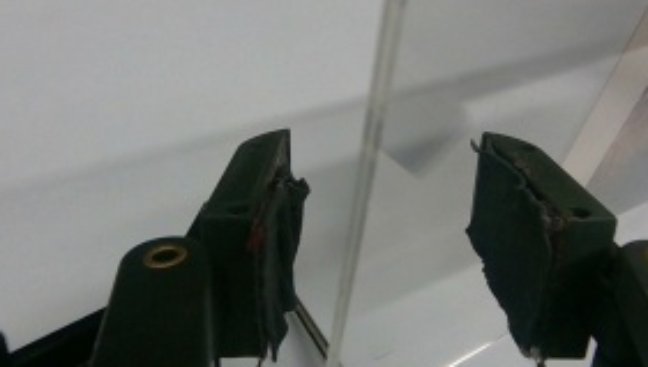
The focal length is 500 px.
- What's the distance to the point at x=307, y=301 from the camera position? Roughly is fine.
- That's 8 in.
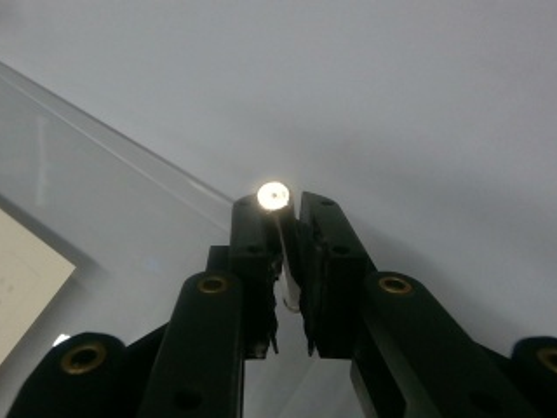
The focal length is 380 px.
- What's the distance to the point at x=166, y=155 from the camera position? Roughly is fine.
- That's 7 in.
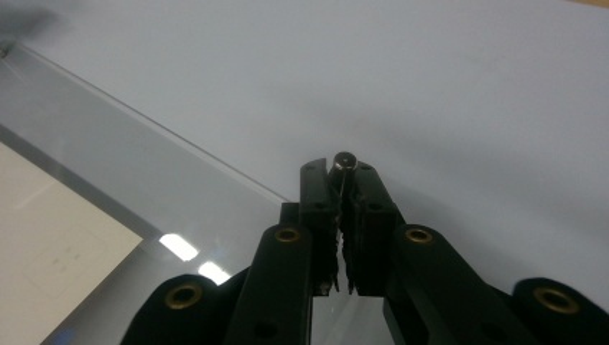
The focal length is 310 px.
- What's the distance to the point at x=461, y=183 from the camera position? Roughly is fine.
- That's 6 in.
